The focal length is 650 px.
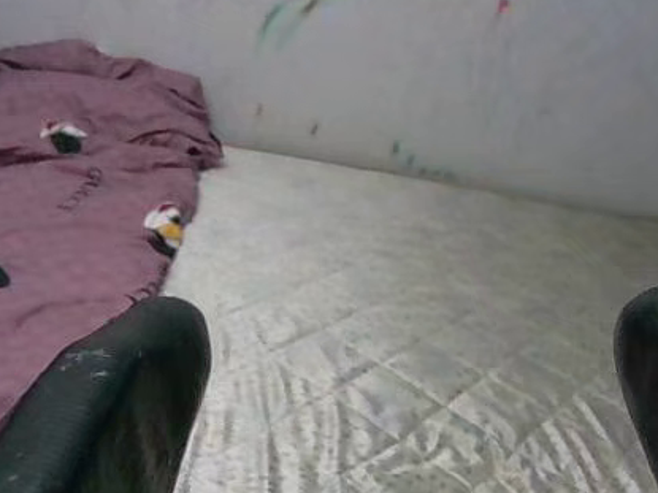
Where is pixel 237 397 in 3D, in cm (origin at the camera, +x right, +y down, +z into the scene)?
(-9.6, 15.9, 68.1)

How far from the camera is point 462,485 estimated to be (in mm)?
619

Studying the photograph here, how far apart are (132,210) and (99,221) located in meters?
0.057

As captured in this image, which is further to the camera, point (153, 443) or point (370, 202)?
point (370, 202)

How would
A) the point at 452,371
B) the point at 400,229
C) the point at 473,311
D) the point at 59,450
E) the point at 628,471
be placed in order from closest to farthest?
the point at 59,450 < the point at 628,471 < the point at 452,371 < the point at 473,311 < the point at 400,229

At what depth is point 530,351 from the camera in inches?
34.15

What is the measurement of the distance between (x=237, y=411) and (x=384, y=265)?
0.420m

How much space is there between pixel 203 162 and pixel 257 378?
1.926ft

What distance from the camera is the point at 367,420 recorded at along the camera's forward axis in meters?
0.680

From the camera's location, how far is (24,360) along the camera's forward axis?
646 millimetres

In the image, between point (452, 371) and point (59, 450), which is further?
point (452, 371)

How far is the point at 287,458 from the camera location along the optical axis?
61.4cm

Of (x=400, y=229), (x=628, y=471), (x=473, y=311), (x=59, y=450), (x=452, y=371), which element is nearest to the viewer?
(x=59, y=450)

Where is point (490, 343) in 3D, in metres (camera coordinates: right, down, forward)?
(0.221, 0.132, 0.865)

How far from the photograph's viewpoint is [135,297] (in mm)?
780

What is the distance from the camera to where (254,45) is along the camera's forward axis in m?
1.312

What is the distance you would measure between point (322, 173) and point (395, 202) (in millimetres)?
164

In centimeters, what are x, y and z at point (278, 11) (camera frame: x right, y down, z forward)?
(-9.5, -44.8, 129.1)

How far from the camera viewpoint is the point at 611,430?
29.13 inches

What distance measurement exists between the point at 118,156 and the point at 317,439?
2.116 feet

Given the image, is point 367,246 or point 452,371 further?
point 367,246

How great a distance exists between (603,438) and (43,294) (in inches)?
26.25

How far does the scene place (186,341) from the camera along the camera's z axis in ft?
0.307
